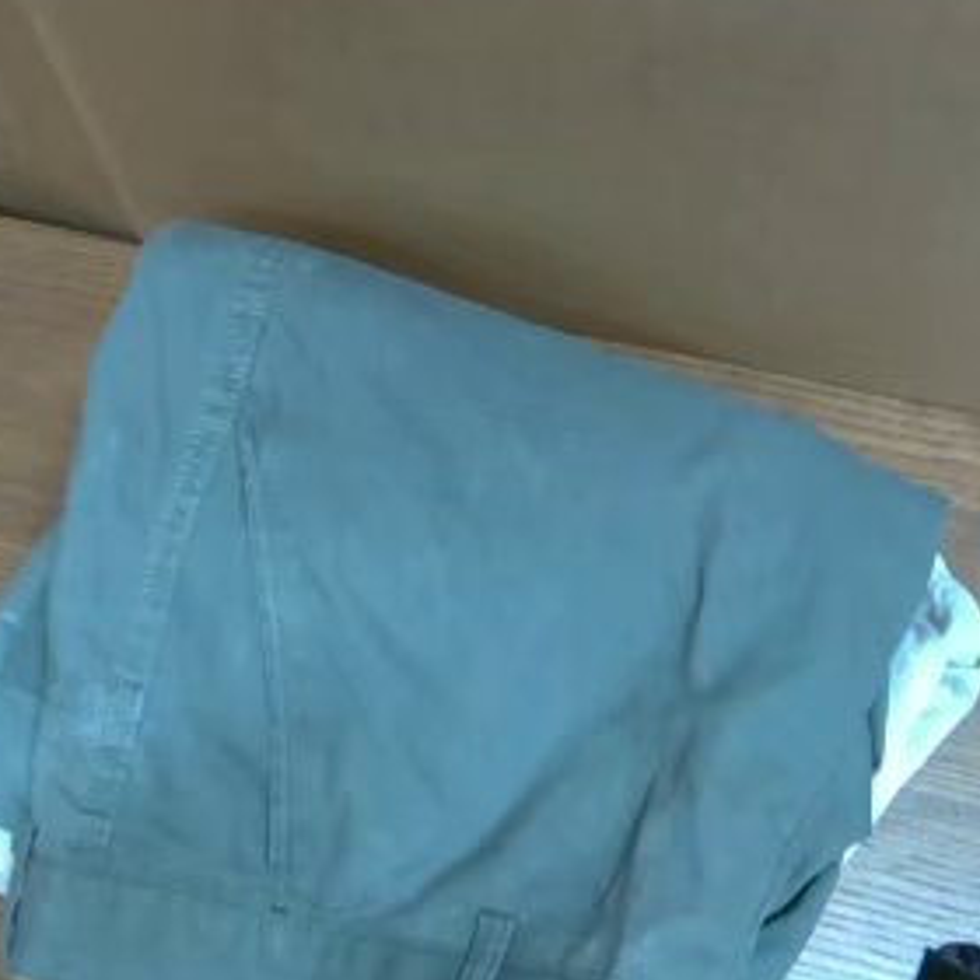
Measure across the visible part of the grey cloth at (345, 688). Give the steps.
True size: about 27.0 cm
Opposite edges: (36, 552), (824, 899)
Size in the image = sqrt((824 - 36)^2 + (899 - 552)^2) = 861 px
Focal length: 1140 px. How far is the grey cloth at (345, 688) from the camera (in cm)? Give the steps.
Distance = focal length * true size / size in the image = 1140 * 27.0 / 861 = 35.7 cm
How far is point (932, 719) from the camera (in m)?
0.411
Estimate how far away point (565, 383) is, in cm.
36.6
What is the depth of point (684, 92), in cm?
35.0
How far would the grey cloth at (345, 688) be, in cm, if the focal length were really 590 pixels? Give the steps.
Distance = focal length * true size / size in the image = 590 * 27.0 / 861 = 18.5 cm
